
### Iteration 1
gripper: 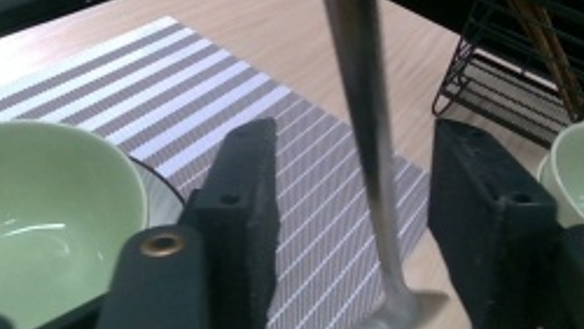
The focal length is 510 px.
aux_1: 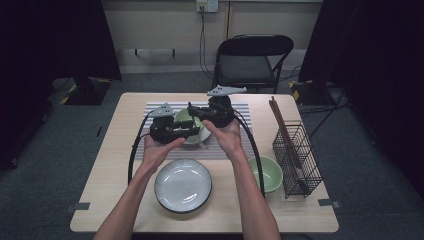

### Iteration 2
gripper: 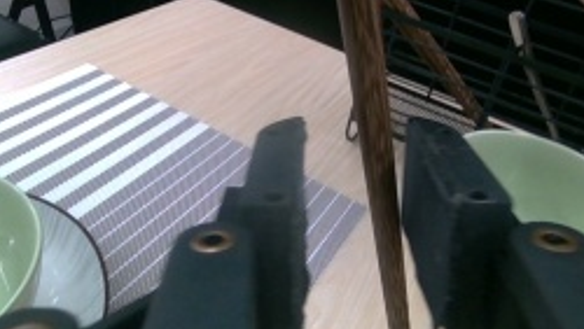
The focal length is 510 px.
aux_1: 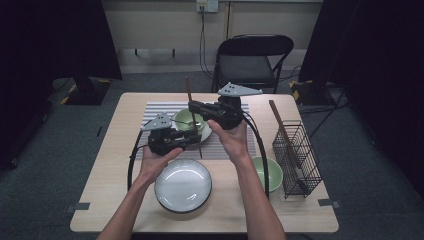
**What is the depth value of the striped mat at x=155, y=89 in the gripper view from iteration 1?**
approximately 39.1 centimeters

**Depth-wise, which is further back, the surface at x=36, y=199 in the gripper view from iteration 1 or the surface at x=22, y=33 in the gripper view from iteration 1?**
the surface at x=22, y=33 in the gripper view from iteration 1

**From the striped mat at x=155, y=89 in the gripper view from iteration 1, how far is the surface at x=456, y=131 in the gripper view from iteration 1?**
approximately 33.0 centimeters

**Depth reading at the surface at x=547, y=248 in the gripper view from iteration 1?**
approximately 7.4 centimeters

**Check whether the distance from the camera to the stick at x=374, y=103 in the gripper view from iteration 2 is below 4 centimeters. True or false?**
false

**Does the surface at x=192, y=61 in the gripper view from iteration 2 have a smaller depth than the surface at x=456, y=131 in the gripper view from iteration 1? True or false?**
false

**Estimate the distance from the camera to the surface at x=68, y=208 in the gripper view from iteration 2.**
approximately 34.2 centimeters

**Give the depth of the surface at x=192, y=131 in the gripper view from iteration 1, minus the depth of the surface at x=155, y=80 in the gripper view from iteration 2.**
-11.0 centimeters

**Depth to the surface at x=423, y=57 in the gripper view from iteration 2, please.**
approximately 38.8 centimeters

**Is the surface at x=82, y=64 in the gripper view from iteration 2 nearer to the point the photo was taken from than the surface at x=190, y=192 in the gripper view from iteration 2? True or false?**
false

